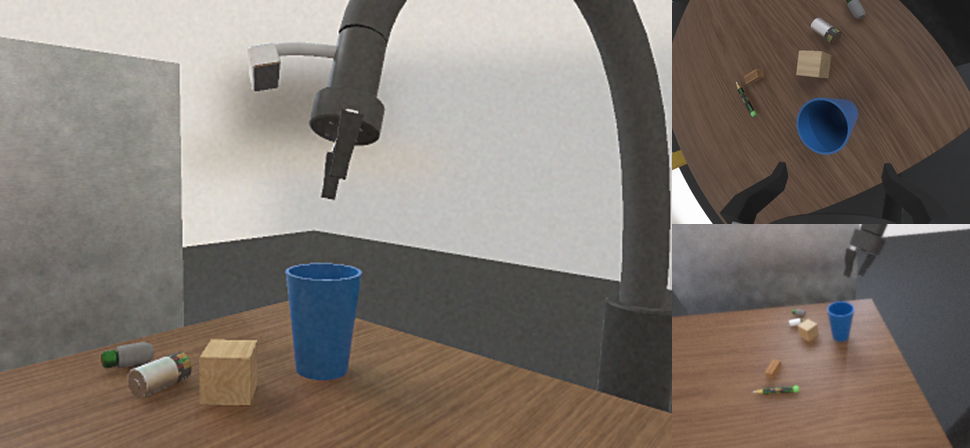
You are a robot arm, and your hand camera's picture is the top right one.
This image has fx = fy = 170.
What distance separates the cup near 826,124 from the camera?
28.4 centimetres

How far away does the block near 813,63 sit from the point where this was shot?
26.2 centimetres

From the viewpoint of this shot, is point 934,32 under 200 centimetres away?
yes

